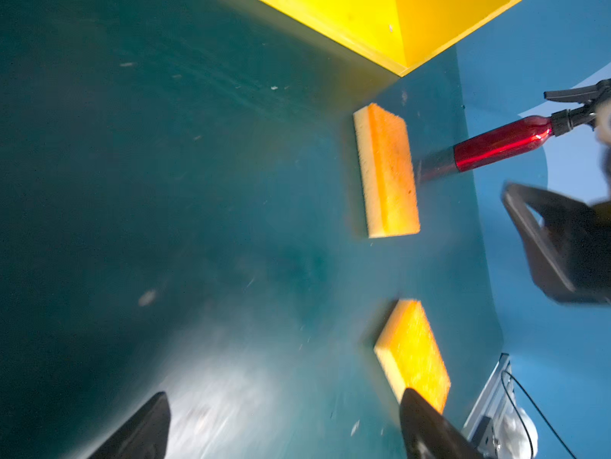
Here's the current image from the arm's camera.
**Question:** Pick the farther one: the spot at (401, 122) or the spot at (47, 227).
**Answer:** spot at (401, 122)

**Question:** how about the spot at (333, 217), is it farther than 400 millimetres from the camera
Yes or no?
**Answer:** no

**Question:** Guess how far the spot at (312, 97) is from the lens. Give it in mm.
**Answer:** 216

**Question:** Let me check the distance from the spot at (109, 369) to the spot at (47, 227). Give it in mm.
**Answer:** 59

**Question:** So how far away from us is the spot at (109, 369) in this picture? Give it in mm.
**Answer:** 97

